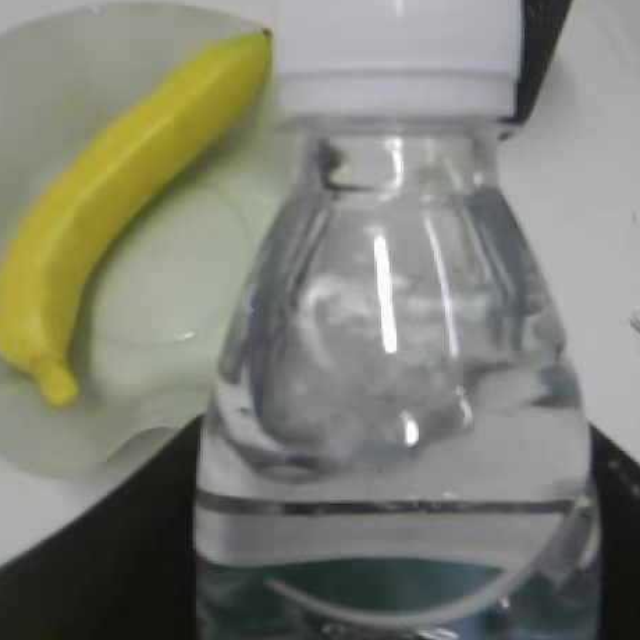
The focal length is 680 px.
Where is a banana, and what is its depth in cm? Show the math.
Location: (66, 233)
Opposite edges: (15, 365), (206, 48)
Apparent size = √((206 − 15)² + (365 − 48)²) = 370 px
Actual size ≈ 16.0 cm
Depth = focal length × actual size ÷ apparent size = 680 × 16.0 ÷ 370 = 29.4 cm
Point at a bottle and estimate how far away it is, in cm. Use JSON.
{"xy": [394, 465], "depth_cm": 8.1}
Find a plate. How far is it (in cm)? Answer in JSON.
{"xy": [22, 103], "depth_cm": 31.4}
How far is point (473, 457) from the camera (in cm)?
8.5
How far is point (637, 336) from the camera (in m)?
0.32
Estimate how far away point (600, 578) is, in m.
0.10
